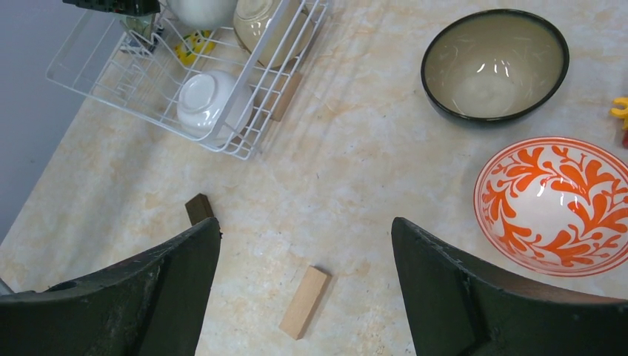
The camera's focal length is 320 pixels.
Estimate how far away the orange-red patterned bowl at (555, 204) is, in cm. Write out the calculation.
True span ≈ 11.4 cm
Edge pixels: (550, 137), (550, 275)
Span in the image = 275 - 137 = 138 px
Distance from the camera = focal length · true span / span in the image = 320 · 11.4 / 138 = 26.4 cm
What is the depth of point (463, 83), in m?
0.352
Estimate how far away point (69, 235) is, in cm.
54.7
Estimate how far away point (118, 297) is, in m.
0.069
